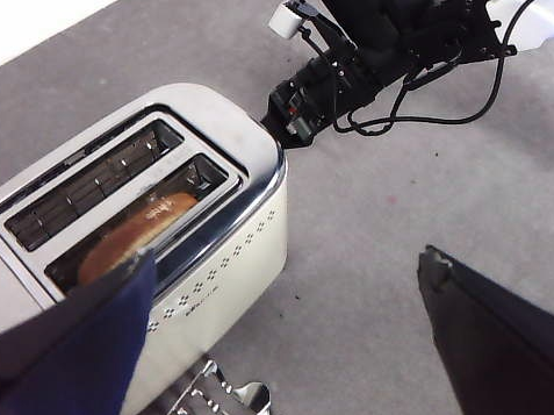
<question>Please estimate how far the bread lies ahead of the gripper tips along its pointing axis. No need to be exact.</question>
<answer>234 mm.</answer>
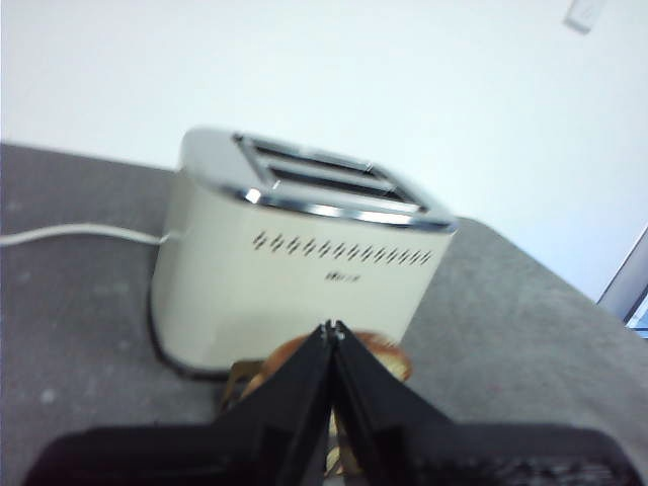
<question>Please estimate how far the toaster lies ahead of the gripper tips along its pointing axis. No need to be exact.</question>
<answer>206 mm.</answer>
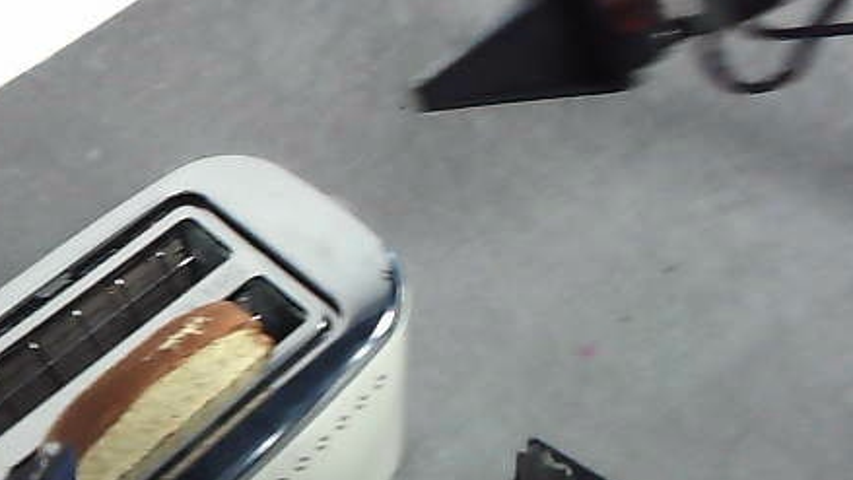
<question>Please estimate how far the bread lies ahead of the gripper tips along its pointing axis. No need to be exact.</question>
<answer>176 mm.</answer>
